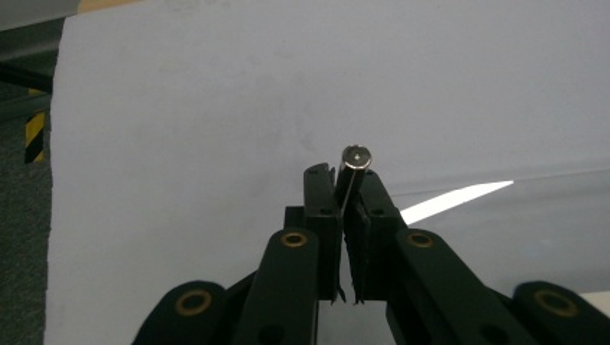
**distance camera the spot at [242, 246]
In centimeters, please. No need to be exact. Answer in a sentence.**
The distance from the camera to the spot at [242, 246] comes out to 14 centimeters.

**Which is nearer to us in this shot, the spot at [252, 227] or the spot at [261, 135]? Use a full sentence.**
From the camera's viewpoint, the closer of the spot at [252, 227] and the spot at [261, 135] is the spot at [252, 227].

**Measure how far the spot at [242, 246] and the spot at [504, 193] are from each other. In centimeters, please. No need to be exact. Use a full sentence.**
The distance from the spot at [242, 246] to the spot at [504, 193] is 13 centimeters.

